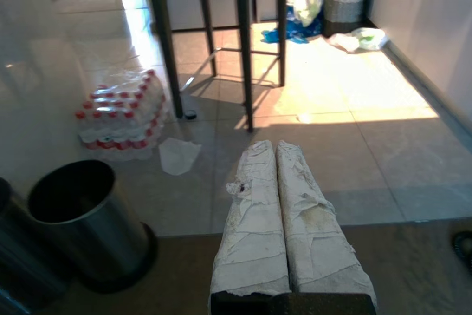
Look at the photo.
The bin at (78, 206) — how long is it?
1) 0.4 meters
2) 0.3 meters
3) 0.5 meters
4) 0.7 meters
1
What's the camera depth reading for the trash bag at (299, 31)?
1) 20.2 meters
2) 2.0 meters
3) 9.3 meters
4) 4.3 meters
2
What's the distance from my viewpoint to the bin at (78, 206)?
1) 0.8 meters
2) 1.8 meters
1
